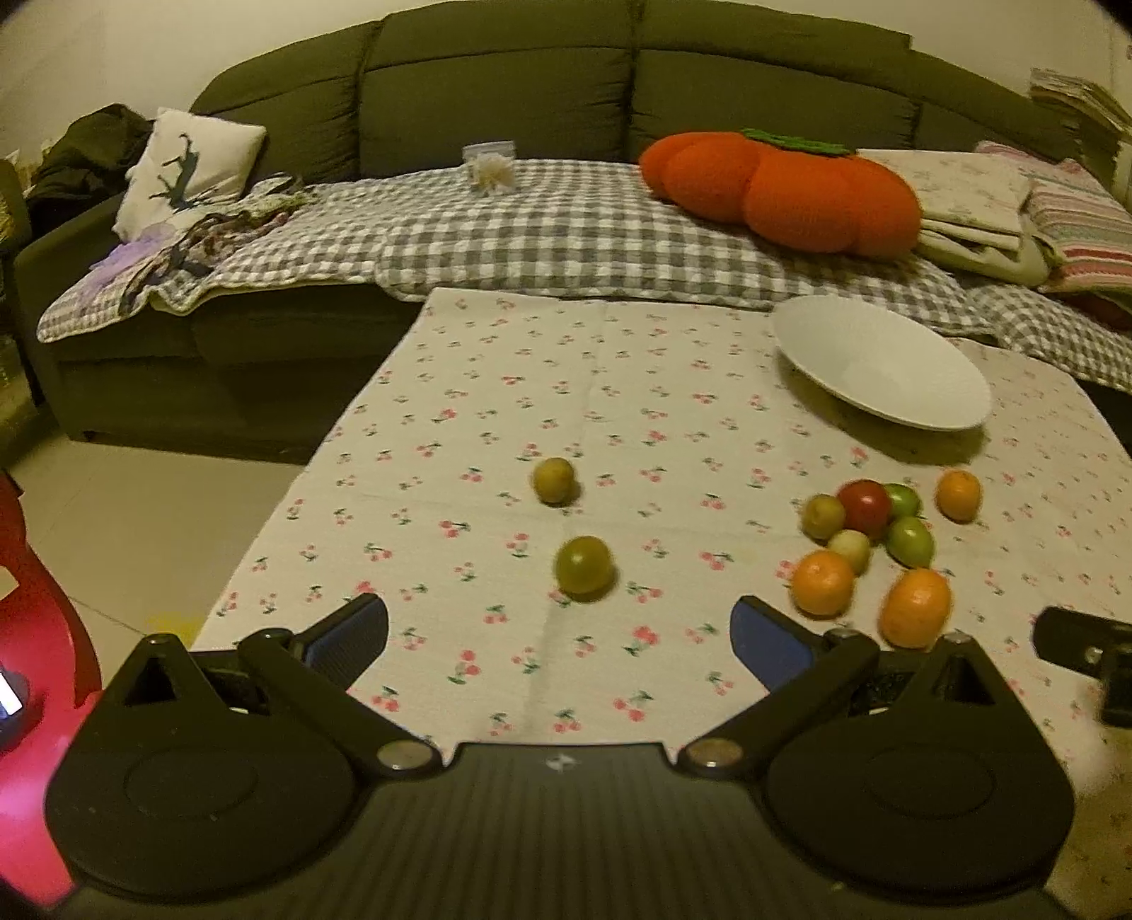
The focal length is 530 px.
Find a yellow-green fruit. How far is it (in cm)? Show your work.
Position in the image: (552, 480)
Endpoints: (553, 457), (553, 504)
Span in pixels = 504 - 457 = 47 px
Actual span ≈ 2.8 cm
Distance = focal length * actual span / span in pixels = 530 * 2.8 / 47 = 31.6 cm
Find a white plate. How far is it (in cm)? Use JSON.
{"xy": [870, 356], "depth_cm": 43.0}
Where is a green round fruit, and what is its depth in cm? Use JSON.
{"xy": [910, 544], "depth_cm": 26.0}
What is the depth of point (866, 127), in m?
0.730
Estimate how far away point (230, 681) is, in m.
0.081
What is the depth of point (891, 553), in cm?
27.1
